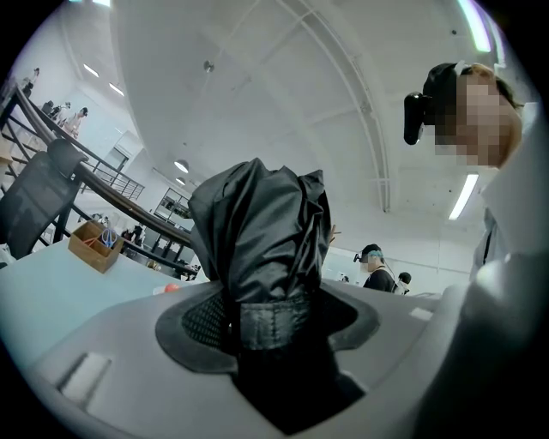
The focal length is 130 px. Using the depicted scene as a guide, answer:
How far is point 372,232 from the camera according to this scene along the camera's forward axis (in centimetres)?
361.4

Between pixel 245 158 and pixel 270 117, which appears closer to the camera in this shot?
pixel 270 117

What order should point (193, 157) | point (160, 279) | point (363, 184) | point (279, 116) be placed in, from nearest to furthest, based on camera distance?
point (160, 279) → point (279, 116) → point (363, 184) → point (193, 157)

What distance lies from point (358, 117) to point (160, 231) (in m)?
2.92

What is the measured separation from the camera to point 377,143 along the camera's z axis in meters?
1.72

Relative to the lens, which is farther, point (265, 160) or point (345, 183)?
point (265, 160)

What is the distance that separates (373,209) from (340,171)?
1.77 meters

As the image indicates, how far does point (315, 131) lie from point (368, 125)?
1.02 meters

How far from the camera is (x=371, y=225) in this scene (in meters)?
3.65

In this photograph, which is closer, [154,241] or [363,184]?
[363,184]

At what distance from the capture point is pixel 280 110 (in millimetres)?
2141

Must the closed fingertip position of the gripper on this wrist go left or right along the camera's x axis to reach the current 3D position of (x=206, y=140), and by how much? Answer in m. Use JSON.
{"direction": "left", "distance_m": 2.050}

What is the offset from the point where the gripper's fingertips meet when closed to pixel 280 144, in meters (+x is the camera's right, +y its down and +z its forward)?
(0.245, -1.876, 2.890)

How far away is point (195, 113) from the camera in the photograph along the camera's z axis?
265.8cm

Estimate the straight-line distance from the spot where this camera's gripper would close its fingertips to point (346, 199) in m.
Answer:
4.30

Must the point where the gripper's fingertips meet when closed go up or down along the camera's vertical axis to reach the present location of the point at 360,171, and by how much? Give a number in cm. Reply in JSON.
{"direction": "up", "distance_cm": 109.6}

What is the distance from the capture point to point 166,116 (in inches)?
96.64

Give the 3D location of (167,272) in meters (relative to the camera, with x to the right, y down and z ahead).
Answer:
(-5.114, 2.782, 5.201)

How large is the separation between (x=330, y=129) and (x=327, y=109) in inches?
15.74

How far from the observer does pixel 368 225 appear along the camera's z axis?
3.69m

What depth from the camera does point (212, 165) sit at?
4715 millimetres

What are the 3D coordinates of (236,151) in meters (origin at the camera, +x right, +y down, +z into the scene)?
(-1.074, -2.098, 3.812)

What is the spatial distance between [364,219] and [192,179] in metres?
7.49

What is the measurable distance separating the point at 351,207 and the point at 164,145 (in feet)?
22.97

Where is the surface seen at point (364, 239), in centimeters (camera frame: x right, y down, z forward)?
(315.8, 76.1, 371.4)

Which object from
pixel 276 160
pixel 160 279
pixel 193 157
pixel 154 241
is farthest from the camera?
pixel 154 241

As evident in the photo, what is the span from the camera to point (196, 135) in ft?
11.27
